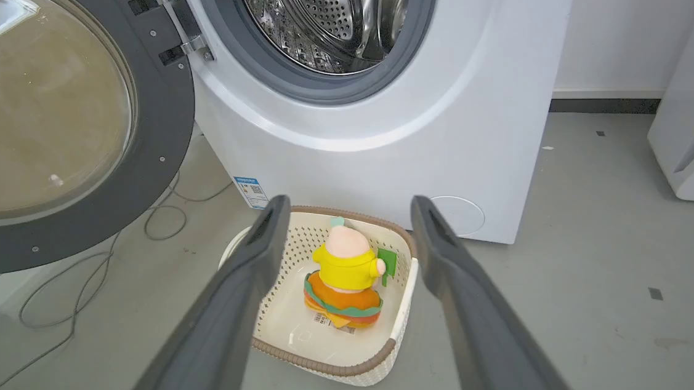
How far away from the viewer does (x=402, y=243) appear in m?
0.475

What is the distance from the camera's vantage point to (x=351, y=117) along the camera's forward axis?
1.618 ft

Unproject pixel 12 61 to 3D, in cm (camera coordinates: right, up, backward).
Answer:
(-38.9, 15.5, -32.2)

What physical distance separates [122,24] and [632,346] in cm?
85.5

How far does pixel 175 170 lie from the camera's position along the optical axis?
516 millimetres

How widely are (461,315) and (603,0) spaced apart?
911 mm

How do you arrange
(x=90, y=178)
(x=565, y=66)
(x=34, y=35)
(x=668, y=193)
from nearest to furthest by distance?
1. (x=34, y=35)
2. (x=90, y=178)
3. (x=668, y=193)
4. (x=565, y=66)

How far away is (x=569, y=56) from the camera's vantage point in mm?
737

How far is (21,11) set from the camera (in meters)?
0.309

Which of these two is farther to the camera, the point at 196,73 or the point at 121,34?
the point at 196,73

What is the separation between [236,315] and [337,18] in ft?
2.716

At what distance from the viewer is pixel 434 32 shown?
1.191 ft

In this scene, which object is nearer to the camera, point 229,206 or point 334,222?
point 334,222

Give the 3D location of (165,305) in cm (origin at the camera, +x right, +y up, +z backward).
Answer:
(-40.2, -24.5, -66.4)

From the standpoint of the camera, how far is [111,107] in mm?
410

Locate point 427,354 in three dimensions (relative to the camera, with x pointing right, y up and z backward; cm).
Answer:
(12.8, -25.5, -48.7)

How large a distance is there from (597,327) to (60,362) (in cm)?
101.7

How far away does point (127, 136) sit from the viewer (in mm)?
434

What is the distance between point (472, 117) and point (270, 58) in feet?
1.116

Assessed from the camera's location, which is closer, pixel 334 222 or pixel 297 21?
pixel 334 222

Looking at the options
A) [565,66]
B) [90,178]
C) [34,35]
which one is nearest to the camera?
[34,35]

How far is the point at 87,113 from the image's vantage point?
0.396 meters

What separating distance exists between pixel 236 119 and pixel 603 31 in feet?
2.790
